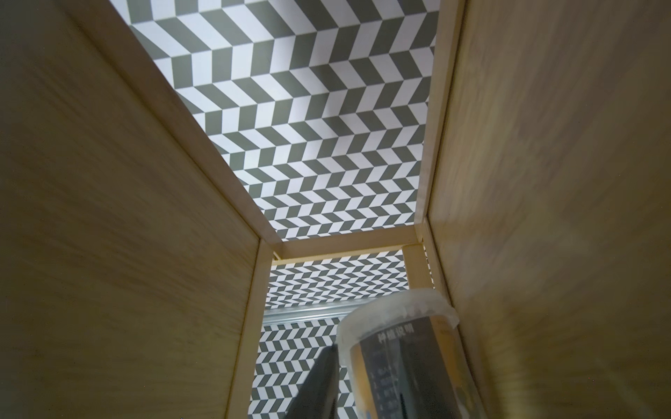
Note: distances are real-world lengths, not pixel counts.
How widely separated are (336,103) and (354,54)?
5.3 centimetres

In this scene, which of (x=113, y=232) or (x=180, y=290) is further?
(x=180, y=290)

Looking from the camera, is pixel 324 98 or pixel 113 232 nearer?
pixel 113 232

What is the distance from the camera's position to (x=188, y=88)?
251 millimetres

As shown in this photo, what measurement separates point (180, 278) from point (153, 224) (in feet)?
0.092

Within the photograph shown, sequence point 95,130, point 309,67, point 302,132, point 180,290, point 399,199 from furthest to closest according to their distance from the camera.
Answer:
point 399,199 → point 302,132 → point 309,67 → point 180,290 → point 95,130

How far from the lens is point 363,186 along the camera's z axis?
37.6 centimetres

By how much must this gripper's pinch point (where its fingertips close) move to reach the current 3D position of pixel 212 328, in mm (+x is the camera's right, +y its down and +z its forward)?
(-78, 9, 39)

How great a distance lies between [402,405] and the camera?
8.2cm

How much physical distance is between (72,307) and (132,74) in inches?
3.36

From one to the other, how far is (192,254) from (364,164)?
0.263 m

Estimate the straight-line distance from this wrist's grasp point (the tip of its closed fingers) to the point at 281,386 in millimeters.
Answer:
602

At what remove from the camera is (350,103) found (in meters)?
0.283

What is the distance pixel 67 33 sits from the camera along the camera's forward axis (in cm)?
7.8

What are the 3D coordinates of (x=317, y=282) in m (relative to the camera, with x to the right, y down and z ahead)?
(-0.074, 0.154, 0.584)

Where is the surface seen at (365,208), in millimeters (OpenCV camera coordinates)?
(32, -13, 412)

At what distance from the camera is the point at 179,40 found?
0.220 meters

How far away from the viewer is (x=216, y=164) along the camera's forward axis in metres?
0.143

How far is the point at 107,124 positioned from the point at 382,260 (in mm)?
495

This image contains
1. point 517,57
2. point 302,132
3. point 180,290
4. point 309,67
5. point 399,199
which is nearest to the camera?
point 517,57

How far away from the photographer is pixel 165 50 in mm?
225

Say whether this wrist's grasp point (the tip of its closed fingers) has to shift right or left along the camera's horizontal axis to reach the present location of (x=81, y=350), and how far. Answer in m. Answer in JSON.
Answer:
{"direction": "left", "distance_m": 0.087}

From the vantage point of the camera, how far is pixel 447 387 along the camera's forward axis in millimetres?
84

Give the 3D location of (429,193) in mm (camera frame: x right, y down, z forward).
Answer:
(59, -15, 168)

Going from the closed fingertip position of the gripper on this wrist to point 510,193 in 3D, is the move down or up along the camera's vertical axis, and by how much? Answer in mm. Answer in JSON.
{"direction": "up", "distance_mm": 57}

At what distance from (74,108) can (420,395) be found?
0.451 feet

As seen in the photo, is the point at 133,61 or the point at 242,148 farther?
the point at 242,148
